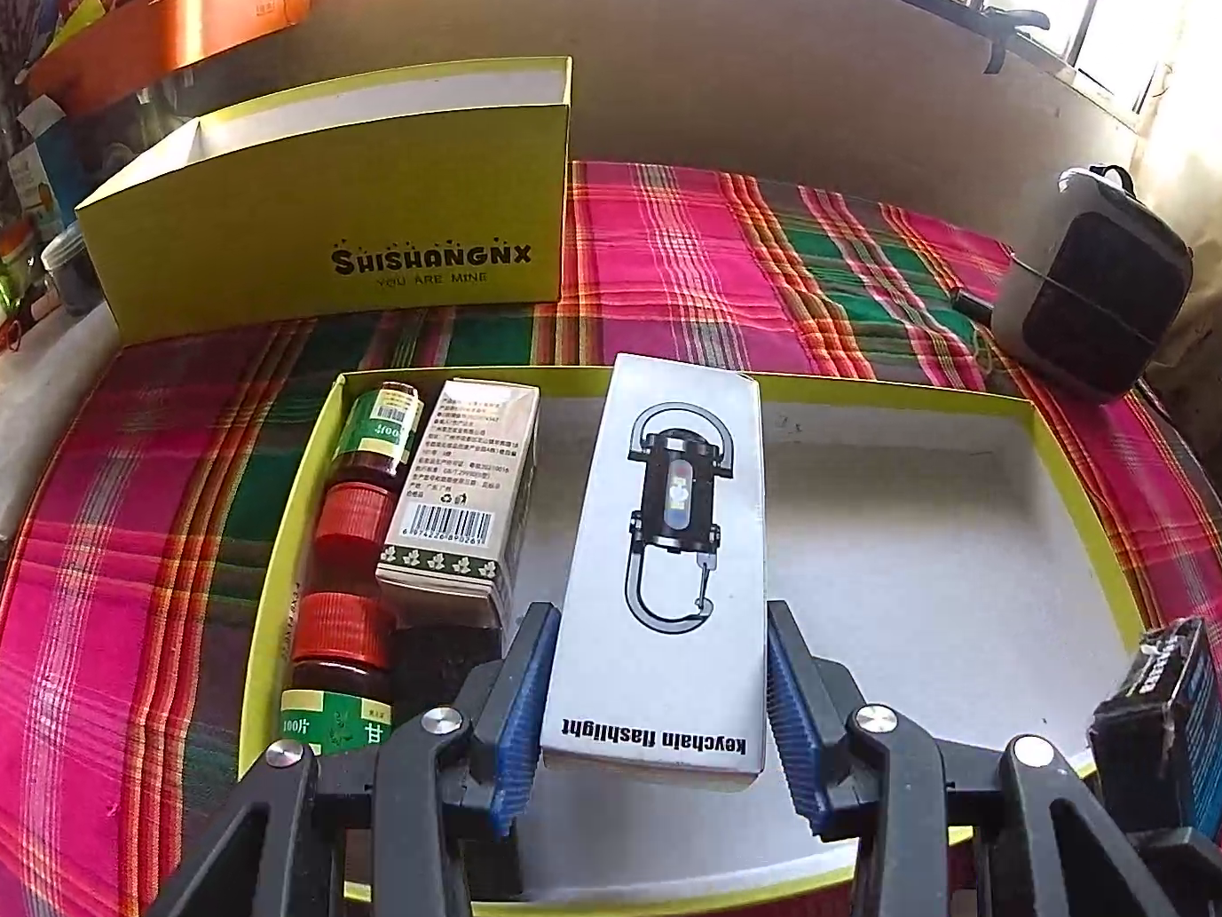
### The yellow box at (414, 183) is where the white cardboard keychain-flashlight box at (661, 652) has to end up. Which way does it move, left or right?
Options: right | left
left

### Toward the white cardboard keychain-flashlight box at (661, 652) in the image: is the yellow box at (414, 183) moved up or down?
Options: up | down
down

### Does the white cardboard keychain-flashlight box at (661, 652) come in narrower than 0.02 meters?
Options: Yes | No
No

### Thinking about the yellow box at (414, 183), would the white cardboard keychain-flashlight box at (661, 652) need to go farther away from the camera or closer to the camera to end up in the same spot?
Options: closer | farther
farther

